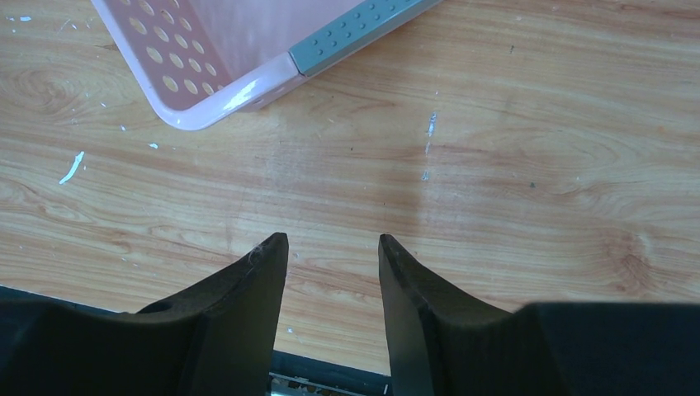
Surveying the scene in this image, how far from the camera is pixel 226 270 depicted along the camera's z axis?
10.2cm

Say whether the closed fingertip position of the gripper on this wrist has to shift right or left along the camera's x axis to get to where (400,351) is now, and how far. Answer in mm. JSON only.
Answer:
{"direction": "right", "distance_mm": 20}

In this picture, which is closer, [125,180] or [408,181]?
[408,181]

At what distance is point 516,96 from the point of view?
8.20 inches

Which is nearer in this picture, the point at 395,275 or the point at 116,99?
the point at 395,275

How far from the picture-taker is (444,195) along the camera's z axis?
0.225 meters

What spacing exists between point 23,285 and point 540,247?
0.395 metres

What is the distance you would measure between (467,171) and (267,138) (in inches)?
5.16

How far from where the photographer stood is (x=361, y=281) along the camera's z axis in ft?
0.800

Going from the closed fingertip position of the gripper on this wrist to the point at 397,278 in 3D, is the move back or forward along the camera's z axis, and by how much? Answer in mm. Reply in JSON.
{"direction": "back", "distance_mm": 52}

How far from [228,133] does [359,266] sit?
12.7cm

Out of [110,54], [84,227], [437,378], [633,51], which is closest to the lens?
[437,378]

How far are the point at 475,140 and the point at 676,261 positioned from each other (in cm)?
14.0

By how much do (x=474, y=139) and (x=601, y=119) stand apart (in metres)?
0.072

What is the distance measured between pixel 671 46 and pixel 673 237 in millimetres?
109

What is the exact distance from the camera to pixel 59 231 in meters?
0.274

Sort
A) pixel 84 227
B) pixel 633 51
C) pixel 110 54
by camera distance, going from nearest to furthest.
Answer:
pixel 633 51, pixel 110 54, pixel 84 227

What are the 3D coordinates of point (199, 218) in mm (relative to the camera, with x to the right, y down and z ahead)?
(-106, 16, 254)

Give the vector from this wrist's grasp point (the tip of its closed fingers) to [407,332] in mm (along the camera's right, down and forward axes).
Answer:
(20, 13, -66)

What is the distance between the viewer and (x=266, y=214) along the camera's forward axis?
0.806 feet

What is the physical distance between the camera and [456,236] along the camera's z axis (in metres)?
0.228

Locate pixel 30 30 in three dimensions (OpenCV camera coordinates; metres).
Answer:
(-0.222, -0.116, 0.247)

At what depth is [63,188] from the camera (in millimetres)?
267

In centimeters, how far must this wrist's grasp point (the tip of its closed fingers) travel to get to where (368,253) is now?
9.5

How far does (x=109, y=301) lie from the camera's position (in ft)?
0.916

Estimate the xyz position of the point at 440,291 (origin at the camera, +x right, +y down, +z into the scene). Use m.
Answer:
(0.023, 0.023, 0.086)

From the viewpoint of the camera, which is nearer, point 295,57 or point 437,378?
point 437,378
